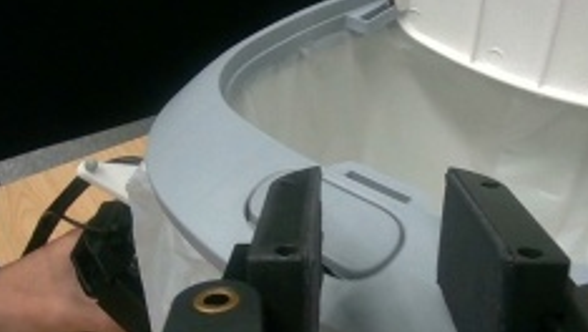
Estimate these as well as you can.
**Question:** The spot at (363, 96) or the spot at (187, 159): which one is nearer the camera? Answer in JSON.
**Answer:** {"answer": "spot at (187, 159)"}

**Question:** Which is farther out, the spot at (234, 99) or the spot at (337, 94)? Answer in JSON.
**Answer:** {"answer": "spot at (337, 94)"}

**Question:** Is distance camera to the spot at (38, 44) smaller than 200 cm? Answer in JSON.
**Answer:** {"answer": true}

**Question:** Looking at this photo, what's the depth of the spot at (111, 71)? Give it in cm. Answer in JSON.
**Answer:** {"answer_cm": 147.9}

